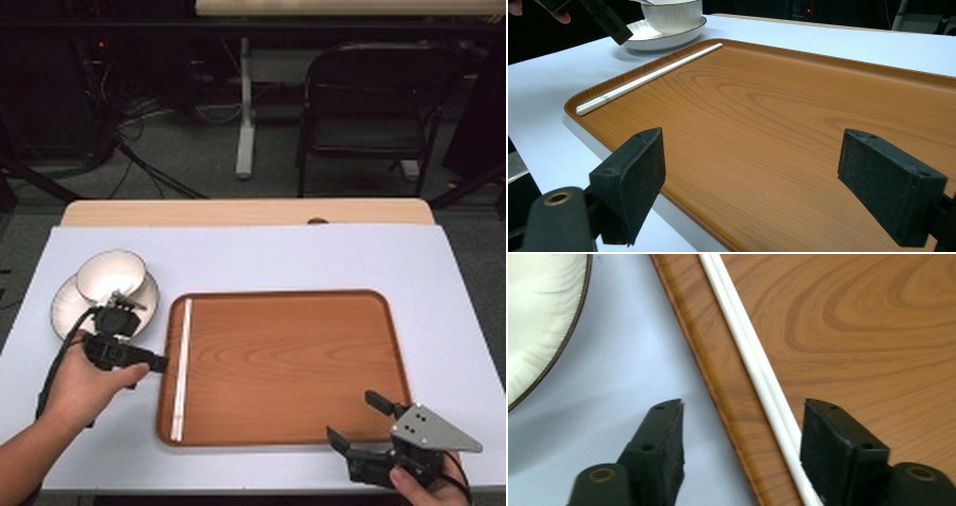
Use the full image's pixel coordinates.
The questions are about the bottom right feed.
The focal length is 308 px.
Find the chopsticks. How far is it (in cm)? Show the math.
Location: (770, 396)
Edge pixels: (769, 424), (793, 414)
Span in the image = √((793 − 769)² + (424 − 414)²) = 26 px
Physical span ≈ 1.3 cm
Distance from the camera = focal length × physical span ÷ span in the image = 308 × 1.3 ÷ 26 = 15.4 cm
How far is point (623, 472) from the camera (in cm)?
7.3
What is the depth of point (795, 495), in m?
0.162
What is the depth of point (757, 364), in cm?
15.7
